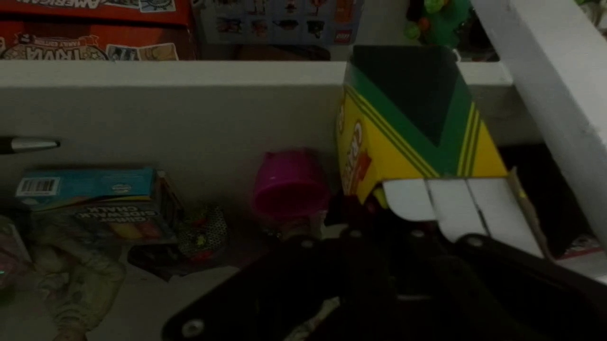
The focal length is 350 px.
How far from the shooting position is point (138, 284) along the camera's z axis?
0.506m

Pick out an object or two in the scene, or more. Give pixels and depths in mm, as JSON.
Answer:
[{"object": "white upright divider", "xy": [545, 51], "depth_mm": 193}, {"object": "pen", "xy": [33, 144], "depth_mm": 213}, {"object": "sidewalk chalk box", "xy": [90, 189], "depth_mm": 233}, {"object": "magenta cup", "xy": [293, 172], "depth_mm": 236}]

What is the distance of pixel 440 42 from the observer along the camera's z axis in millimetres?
469

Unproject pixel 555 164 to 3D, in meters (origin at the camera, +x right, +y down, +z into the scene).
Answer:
(0.192, -0.007, 0.268)

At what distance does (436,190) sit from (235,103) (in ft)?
0.411

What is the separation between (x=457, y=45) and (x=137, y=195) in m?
0.429

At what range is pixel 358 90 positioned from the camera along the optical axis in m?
0.172

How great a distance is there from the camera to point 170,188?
27.4 centimetres

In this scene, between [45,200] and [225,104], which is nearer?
[225,104]

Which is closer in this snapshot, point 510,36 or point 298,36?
point 510,36

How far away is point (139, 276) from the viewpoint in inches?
19.20

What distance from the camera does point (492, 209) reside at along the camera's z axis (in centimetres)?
13.8

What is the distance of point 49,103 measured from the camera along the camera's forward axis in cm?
19.4

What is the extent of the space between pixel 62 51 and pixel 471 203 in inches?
16.36

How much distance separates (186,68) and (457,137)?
5.88 inches

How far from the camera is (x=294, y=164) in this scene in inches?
9.52

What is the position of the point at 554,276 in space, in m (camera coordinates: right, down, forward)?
(0.072, 0.030, 0.101)

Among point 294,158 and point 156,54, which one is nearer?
point 294,158
